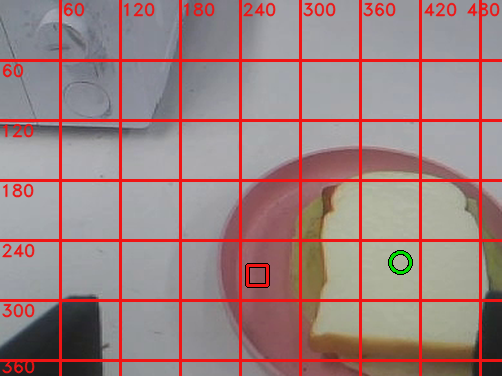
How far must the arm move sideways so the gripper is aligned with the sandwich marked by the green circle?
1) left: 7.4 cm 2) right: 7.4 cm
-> 2) right: 7.4 cm
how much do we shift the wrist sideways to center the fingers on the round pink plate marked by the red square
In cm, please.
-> Left: 1.6 cm
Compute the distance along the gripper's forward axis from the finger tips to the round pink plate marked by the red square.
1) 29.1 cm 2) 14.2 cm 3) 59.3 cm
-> 1) 29.1 cm
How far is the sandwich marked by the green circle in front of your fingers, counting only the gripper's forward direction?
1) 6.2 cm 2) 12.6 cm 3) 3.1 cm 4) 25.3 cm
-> 4) 25.3 cm
